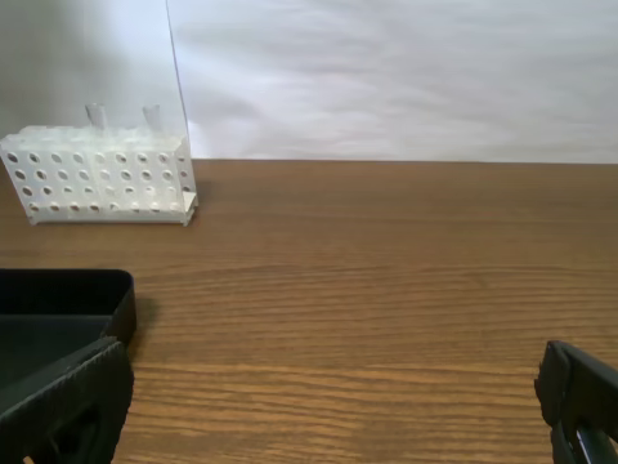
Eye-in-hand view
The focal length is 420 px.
In gripper-forward terms, how far away is the white perforated rack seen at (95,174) from the tips?
[A] 0.455m [B] 0.653m [C] 0.220m [D] 0.317m
[D] 0.317m
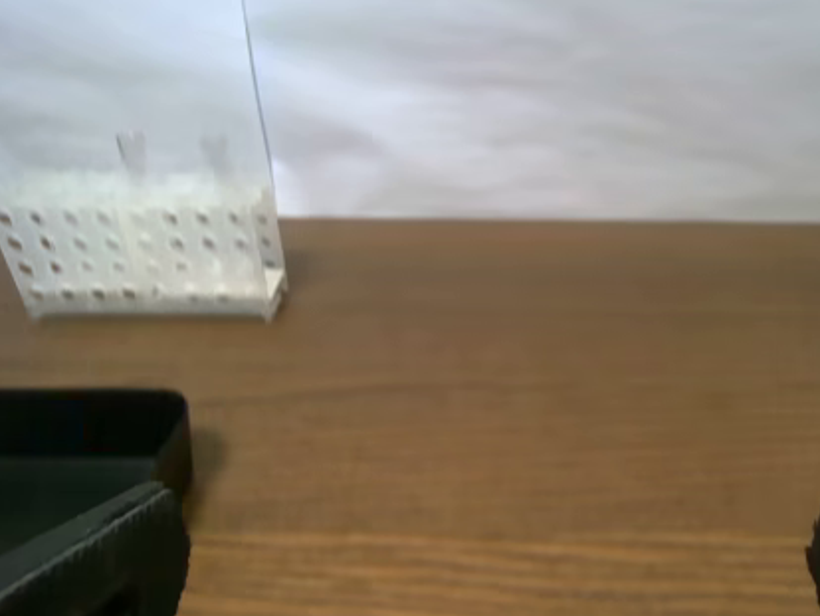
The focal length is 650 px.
In gripper-forward terms, how far away is the white perforated rack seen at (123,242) from the tips?
[A] 2.991m [B] 1.410m [C] 0.665m [D] 0.313m
[D] 0.313m
